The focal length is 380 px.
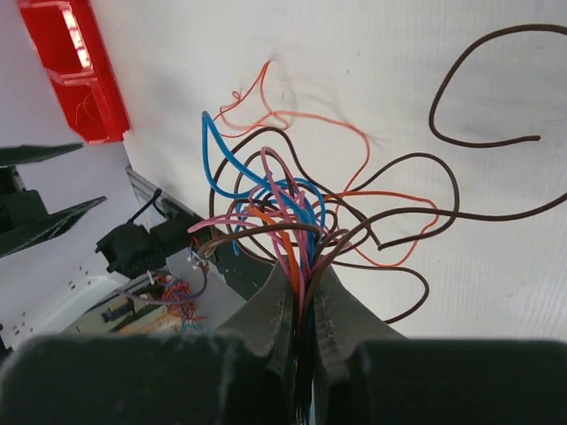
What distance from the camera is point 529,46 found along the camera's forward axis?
181 millimetres

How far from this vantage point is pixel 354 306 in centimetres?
9.0

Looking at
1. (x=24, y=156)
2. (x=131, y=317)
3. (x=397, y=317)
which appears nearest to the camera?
(x=397, y=317)

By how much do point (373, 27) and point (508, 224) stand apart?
6.03 inches

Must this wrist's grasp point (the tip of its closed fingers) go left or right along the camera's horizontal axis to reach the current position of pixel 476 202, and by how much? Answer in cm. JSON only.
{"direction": "right", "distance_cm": 11.6}

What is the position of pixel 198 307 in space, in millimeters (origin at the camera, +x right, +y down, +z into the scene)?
(-212, 238, 968)

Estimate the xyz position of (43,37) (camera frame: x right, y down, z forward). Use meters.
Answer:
(-0.453, -0.332, 0.753)

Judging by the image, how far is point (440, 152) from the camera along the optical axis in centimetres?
24.5

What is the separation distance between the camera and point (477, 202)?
0.238 m

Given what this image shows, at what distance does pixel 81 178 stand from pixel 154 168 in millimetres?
254

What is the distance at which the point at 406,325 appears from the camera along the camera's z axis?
34.9 cm

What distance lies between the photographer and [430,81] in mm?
231

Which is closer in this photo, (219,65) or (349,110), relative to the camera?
(349,110)

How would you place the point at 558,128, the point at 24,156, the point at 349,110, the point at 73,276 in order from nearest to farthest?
the point at 558,128, the point at 349,110, the point at 24,156, the point at 73,276

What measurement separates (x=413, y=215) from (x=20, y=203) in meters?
0.395

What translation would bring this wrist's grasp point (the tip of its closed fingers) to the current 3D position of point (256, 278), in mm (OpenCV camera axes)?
(-49, 82, 441)

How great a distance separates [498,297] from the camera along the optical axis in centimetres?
25.5

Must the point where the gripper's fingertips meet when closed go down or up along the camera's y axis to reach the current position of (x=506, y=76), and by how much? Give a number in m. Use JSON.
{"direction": "up", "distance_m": 0.092}

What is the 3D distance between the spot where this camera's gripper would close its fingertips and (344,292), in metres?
0.049

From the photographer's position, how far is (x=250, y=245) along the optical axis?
1.813 feet

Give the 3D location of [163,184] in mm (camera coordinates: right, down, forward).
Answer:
(-233, -54, 764)

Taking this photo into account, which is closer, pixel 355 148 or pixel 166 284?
pixel 355 148

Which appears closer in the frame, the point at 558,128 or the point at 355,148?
the point at 558,128

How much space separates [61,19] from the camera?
758 millimetres

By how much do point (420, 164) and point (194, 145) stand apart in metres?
0.379

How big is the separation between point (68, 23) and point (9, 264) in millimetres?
552

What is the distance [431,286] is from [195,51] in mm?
358
